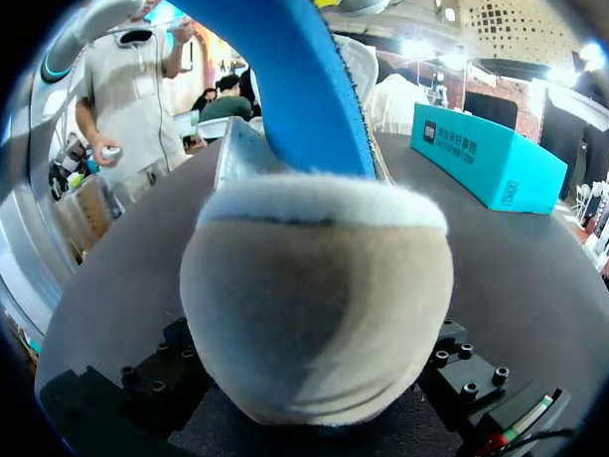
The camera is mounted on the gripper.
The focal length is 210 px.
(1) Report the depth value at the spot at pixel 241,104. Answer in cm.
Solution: Around 136.9 centimeters
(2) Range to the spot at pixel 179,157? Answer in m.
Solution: Around 0.753 meters
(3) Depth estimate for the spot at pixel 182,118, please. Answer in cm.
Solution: Around 201.7 centimeters
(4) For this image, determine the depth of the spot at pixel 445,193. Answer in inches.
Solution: Around 11.2 inches
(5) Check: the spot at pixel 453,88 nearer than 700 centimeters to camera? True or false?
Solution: True
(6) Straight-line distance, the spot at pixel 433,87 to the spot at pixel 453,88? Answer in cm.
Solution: Around 118.9 centimeters
